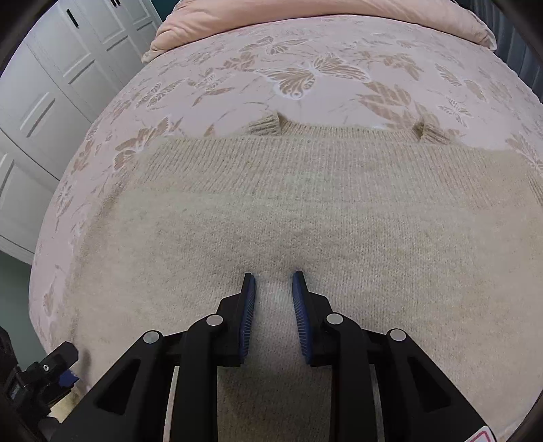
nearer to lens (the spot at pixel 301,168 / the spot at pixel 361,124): spot at pixel 301,168
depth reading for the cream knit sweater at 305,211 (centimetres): 13
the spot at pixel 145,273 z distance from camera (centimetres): 12
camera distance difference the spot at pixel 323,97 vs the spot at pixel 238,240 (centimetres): 8
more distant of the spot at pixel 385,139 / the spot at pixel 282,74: spot at pixel 282,74
